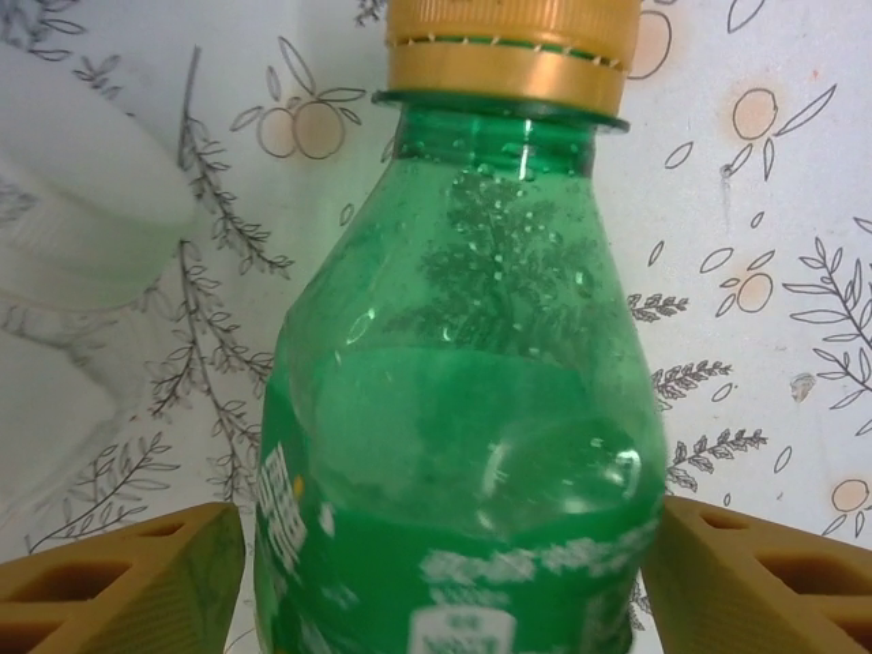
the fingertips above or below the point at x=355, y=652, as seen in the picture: Above.
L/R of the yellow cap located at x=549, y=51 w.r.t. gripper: Right.
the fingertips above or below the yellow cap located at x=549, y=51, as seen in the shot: Below.
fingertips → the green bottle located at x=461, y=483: 4cm.
